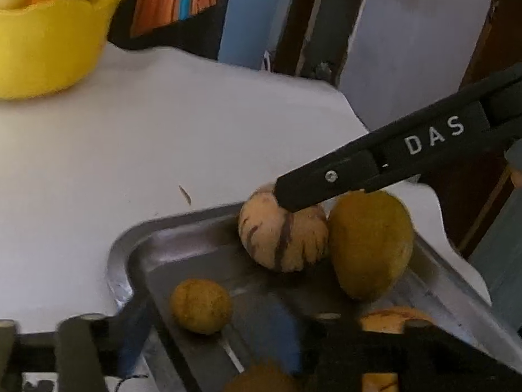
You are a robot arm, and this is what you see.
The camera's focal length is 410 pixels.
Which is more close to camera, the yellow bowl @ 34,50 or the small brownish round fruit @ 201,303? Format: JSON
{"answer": "small brownish round fruit"}
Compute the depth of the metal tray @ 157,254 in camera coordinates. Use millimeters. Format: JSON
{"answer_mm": 221}
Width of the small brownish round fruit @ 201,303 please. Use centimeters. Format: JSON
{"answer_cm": 2.8}
